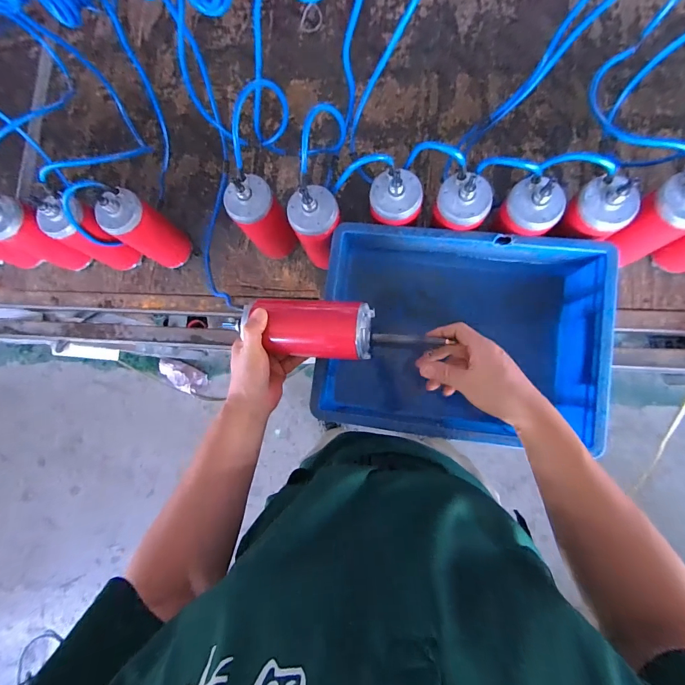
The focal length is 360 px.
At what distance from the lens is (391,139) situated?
70.5 cm

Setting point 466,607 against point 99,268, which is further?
point 99,268

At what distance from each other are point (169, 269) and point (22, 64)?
2.011 ft

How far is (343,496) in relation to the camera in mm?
365

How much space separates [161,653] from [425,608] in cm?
16.9

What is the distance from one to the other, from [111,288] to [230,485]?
1.734ft

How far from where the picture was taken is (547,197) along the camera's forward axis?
482mm

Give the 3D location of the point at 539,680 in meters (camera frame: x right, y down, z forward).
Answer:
(0.103, 0.177, 0.190)

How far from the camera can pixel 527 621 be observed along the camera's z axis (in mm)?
224

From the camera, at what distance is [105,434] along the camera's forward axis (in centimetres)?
155.9

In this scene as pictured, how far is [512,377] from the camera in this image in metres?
0.430

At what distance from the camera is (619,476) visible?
1.295 m

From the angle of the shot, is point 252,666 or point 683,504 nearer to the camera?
point 252,666

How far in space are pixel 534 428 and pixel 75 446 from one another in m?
1.833

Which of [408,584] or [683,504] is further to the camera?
[683,504]

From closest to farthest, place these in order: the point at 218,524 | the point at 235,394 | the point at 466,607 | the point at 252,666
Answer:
the point at 252,666
the point at 466,607
the point at 218,524
the point at 235,394

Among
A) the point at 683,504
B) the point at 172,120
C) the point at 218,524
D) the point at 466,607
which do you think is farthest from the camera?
the point at 683,504

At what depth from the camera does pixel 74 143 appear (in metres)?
0.784

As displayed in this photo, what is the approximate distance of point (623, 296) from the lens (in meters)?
0.639

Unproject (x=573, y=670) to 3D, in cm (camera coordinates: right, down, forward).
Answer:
(12.6, 17.9, 19.8)

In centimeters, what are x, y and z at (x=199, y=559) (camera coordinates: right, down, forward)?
(-15.2, 23.0, 38.4)

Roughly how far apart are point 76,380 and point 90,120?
1.186m

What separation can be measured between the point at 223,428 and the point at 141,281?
1.445 feet
